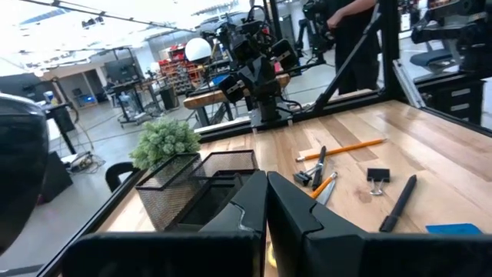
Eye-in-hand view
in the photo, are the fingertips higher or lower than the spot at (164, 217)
Higher.
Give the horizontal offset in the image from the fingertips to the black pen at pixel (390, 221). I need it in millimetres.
163 mm right.
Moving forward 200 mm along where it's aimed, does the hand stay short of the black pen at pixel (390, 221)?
No.
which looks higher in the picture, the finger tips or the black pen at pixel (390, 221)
The finger tips.
